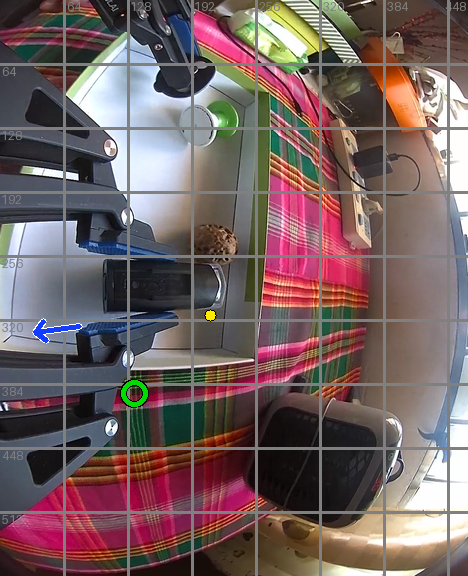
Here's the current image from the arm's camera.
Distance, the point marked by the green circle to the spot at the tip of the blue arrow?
Around 7.1 cm.
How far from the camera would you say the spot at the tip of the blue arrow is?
Around 8.7 cm.
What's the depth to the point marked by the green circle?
Around 12.5 cm.
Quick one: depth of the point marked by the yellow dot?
Around 16.0 cm.
